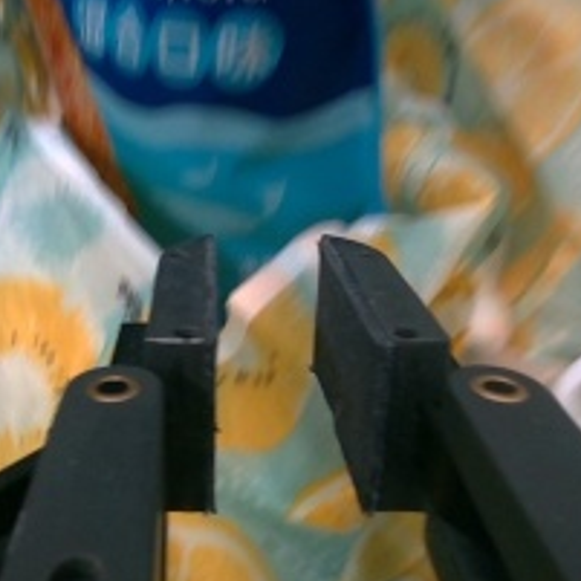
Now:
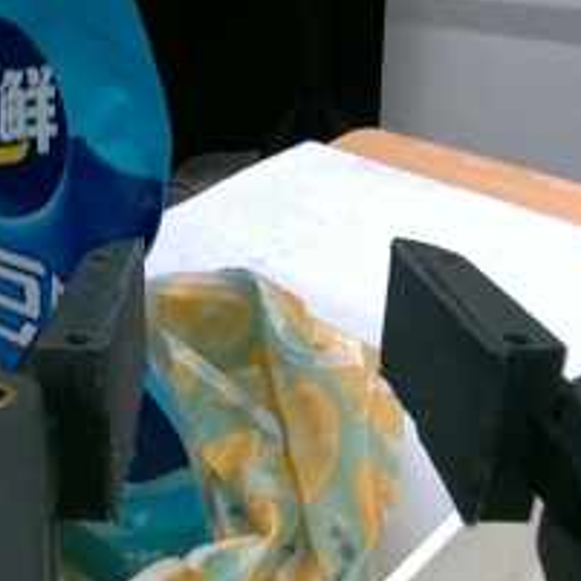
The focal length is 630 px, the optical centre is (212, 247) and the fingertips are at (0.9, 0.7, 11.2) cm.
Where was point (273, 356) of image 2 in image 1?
out of view
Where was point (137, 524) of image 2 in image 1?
[266, 206]
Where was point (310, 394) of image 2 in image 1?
[531, 12]
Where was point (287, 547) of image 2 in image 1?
[488, 240]
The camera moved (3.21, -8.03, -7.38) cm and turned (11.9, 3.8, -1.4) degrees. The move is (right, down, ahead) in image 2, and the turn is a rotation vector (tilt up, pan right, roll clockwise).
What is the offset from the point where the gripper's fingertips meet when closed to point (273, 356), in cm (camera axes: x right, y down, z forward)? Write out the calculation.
Match in image 1: out of view, so can't triangulate
Depth ≈ 26.9 cm
Right of the camera = (x - centre x) × depth / focal length = (273 - 212) × 26.9 / 630 = 2.6 cm
Down from the camera = (y - centre y) × depth / focal length = (356 - 247) × 26.9 / 630 = 4.7 cm
From the fingertips = (right, down, depth) - fingertips = (2.6, 4.7, 26.9) - (0.9, 0.7, 11.2) = (1.7, 4.0, 15.7) cm
Would the fingertips close on that exact spot? no
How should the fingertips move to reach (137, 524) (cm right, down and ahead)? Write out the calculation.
Match in image 1: (266, 206)
Lens distortion: small
Corrected for the turn = (266, 206) rotated by (-11.9, -3.8, 1.4) degrees = (224, 338)
Parallax in y = 338 - 524 = -186 px
Pixels from centre = 338 - 247 = 91 px
Depth = (focal length × move down - pixels from centre × move ahead) / parallax = (630 × (-8.03) - 91 × (-7.38)) / (-186) = (-5058.9 - (-671.58)) / (-186) = -4387.32 / (-186) = 23.6 cm
Right of the camera = (x - centre x) × depth / focal length = (137 - 212) × 23.6 / 630 = -2.8 cm
Down from the camera = (y - centre y) × depth / focal length = (524 - 247) × 23.6 / 630 = 10.4 cm
From the fingertips = (right, down, depth) - fingertips = (-2.8, 10.4, 23.6) - (0.9, 0.7, 11.2) = (-3.7, 9.7, 12.4) cm
Would the fingertips close on that exact spot? no
